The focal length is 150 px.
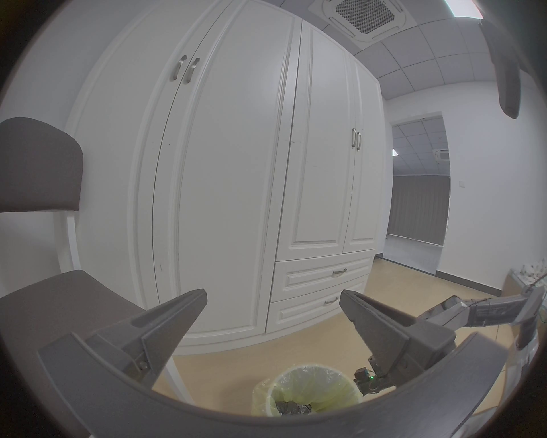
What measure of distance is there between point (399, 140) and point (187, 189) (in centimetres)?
498.9

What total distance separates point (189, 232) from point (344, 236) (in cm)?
67.8

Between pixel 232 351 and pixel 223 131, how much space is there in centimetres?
85.7

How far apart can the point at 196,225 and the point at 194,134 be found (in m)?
0.261

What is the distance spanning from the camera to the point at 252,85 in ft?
1.296

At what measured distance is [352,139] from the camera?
64.4cm

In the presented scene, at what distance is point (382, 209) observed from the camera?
2.839 feet

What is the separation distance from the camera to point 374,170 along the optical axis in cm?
77.0

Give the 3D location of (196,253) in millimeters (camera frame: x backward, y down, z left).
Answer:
(-404, 100, 228)

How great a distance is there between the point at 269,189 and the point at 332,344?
0.810m

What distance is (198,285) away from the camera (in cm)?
41.6

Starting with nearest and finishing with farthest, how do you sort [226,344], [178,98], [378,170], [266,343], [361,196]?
[178,98]
[226,344]
[266,343]
[361,196]
[378,170]

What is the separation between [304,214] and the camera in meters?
0.564

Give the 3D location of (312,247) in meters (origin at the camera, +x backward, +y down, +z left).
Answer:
(-0.608, 0.118, -0.166)

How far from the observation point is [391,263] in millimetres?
1895

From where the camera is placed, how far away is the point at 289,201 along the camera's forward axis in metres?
0.523

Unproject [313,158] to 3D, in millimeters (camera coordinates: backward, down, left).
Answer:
(-547, -242, -159)

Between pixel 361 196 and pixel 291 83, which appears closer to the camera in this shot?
pixel 291 83

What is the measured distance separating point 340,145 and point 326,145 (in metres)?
0.096

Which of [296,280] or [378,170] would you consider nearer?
[296,280]

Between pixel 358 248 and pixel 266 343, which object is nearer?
pixel 266 343

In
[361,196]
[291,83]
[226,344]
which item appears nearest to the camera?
[291,83]

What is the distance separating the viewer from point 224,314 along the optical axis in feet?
1.542
